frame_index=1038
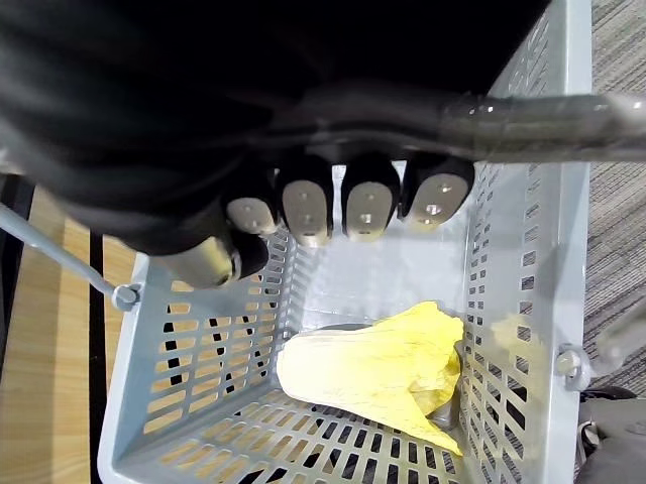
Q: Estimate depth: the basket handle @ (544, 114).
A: The basket handle @ (544, 114) sits about 0.055 m away.
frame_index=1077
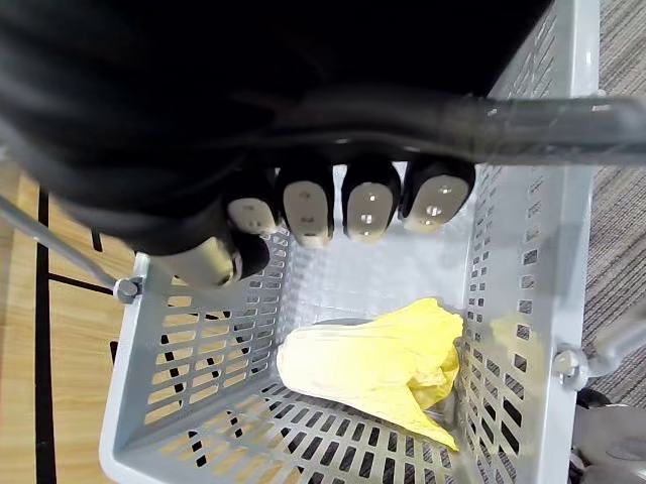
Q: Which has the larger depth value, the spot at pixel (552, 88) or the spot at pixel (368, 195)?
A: The more distant is the spot at pixel (552, 88).
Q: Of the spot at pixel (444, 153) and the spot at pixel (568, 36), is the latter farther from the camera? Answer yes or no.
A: yes
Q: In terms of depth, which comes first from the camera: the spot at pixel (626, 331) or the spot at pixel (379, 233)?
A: The spot at pixel (379, 233) is the nearer one.
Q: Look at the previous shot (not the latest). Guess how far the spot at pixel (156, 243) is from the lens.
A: Roughly 0.071 m.
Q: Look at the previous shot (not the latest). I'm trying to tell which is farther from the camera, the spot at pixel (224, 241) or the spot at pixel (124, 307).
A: The spot at pixel (124, 307) is deeper.
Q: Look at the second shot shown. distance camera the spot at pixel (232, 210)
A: The depth is 0.080 m.
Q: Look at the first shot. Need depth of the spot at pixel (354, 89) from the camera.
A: 0.056 m, roughly.
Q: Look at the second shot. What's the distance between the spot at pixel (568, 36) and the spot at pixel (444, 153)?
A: 0.137 m
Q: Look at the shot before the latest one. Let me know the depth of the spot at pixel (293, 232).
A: The camera is 0.093 m from the spot at pixel (293, 232).
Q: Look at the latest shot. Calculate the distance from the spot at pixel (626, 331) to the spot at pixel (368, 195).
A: I get 0.135 m.
